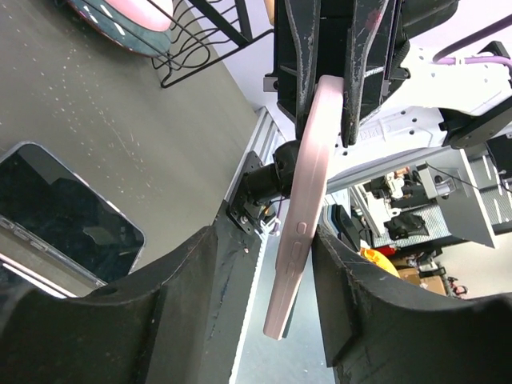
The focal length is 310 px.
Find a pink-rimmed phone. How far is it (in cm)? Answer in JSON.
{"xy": [324, 120], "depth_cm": 12.0}
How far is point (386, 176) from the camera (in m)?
1.365
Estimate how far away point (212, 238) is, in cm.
13.3
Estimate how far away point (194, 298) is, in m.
0.100
